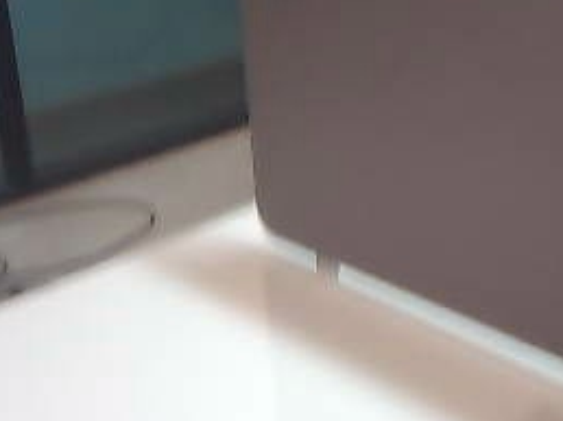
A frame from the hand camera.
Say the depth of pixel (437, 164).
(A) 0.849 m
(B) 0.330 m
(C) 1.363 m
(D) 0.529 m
A
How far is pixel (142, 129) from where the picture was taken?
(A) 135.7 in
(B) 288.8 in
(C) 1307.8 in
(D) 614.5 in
A
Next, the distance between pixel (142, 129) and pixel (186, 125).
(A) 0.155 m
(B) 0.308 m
A
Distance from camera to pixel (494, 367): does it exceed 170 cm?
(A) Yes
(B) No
B
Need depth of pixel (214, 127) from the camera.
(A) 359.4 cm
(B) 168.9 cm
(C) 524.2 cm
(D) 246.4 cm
A
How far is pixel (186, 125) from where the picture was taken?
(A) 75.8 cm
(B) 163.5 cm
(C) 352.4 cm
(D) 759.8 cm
C
